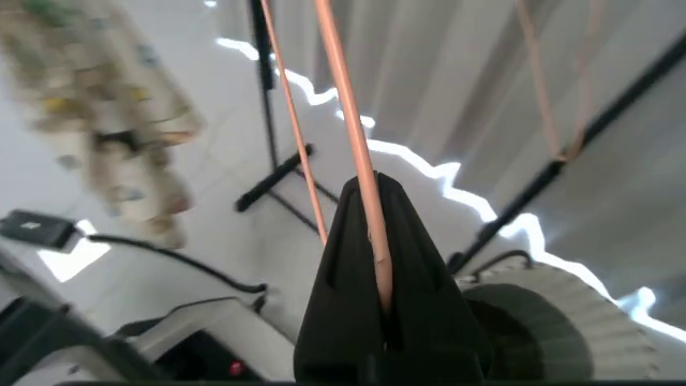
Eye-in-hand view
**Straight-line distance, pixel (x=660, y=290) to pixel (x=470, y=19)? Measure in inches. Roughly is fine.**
41 in

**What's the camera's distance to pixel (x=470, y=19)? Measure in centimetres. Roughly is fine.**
95 cm

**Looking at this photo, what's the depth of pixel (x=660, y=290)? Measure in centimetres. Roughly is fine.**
109 cm

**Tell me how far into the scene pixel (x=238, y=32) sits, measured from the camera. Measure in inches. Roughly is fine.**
67 in

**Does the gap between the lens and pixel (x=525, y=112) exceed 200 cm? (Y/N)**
N

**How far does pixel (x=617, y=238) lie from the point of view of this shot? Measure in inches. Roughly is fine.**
42 in

